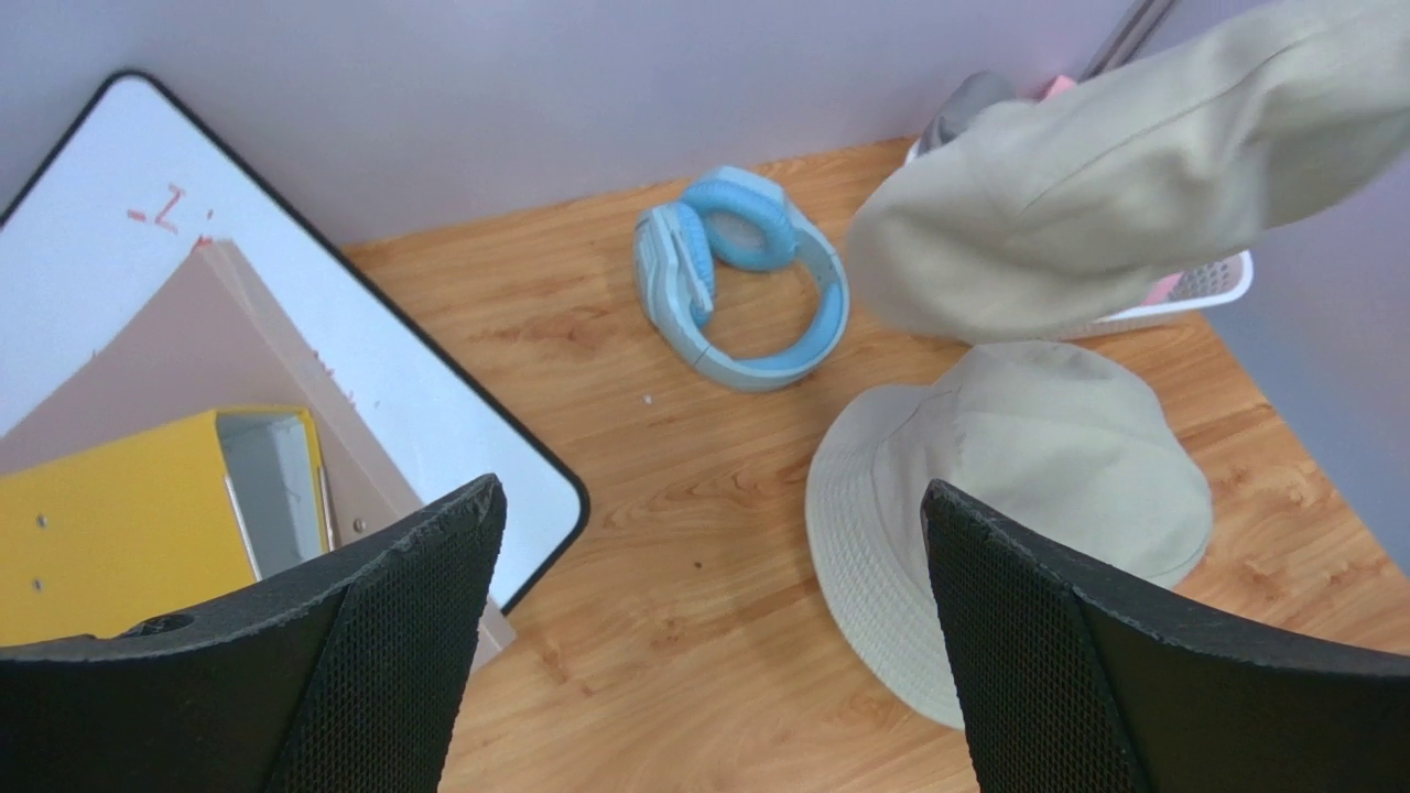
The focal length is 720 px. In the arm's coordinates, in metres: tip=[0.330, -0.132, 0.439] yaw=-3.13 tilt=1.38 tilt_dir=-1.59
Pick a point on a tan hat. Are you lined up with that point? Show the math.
Tan hat: at (1108, 185)
Going straight down, the gripper lands at: (622, 711)
Error right in the picture ≈ 0.150 m
Error up in the picture ≈ 0.140 m
Picture right, in the arm's axes = (cos(yaw), sin(yaw)) = (cos(-3.13), sin(-3.13)) = (-1.000, -0.012)
Picture up, in the arm's axes = (-sin(yaw), cos(yaw)) = (0.012, -1.000)
Move = error right × picture right + error up × picture up = 0.150 × (-1.000, -0.012) + 0.140 × (0.012, -1.000) = (-0.148, -0.142) m
New position = tip + move = (0.330, -0.132) + (-0.148, -0.142) = (0.182, -0.274) m
Length of the move = √((-0.148)² + (-0.142)²) = 0.205 m
Lined up (within 0.02 m)? 0.205 ≥ 0.02, so no
